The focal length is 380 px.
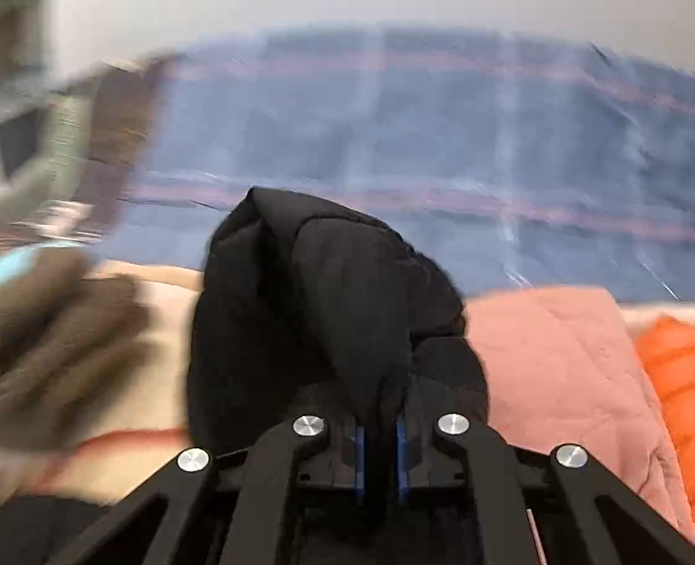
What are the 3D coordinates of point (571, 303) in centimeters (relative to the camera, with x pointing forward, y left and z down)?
(26.9, -17.9, 2.0)

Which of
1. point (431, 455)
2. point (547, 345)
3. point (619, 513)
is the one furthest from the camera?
point (547, 345)

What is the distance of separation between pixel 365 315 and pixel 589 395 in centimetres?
16.1

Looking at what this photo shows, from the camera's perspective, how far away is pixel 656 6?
1.801 ft

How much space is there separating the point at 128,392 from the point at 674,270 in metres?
0.968

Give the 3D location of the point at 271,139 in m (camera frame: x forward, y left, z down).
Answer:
(0.803, 0.175, -0.317)

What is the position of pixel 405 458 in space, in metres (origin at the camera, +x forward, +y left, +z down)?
(0.075, -0.012, 0.038)

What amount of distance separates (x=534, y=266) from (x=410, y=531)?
2.106 ft

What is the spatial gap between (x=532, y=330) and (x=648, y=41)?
0.998 metres

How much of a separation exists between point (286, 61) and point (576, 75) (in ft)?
2.220

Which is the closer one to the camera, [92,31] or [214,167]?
[214,167]

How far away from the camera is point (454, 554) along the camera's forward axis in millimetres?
86

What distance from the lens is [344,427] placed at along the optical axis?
0.285 feet

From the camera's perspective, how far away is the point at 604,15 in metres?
0.623

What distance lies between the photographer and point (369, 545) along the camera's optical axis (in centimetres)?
9.0

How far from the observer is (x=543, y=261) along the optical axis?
0.636m

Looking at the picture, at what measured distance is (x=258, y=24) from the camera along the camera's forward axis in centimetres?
86.0

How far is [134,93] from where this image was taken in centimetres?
90.9

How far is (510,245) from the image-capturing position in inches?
25.76

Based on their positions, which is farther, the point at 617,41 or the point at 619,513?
the point at 617,41

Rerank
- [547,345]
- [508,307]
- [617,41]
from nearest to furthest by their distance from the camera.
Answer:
[547,345], [508,307], [617,41]

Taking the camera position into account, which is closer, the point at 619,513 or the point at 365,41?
the point at 619,513

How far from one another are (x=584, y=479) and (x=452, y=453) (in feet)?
0.095
